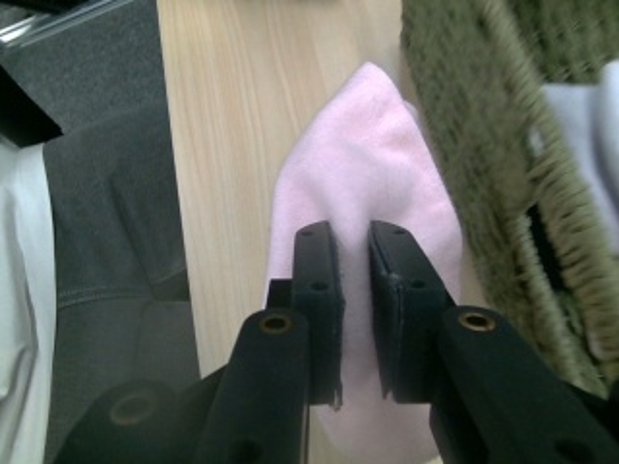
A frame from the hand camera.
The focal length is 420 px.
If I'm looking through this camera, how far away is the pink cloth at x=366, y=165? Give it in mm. The estimated depth of the pink cloth at x=366, y=165 from the camera is 129 mm.
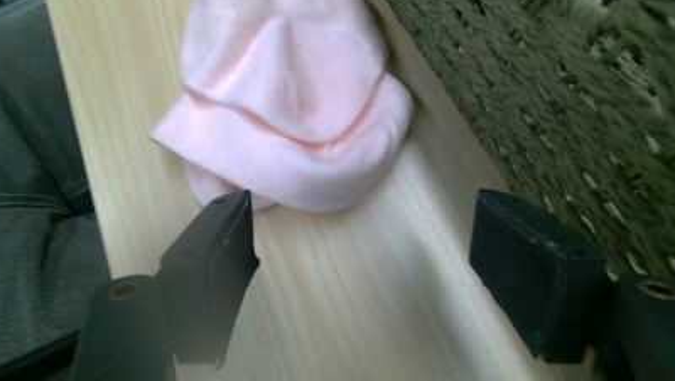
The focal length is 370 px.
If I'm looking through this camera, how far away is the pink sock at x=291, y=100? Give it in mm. The estimated depth of the pink sock at x=291, y=100 from the camera is 150 mm.
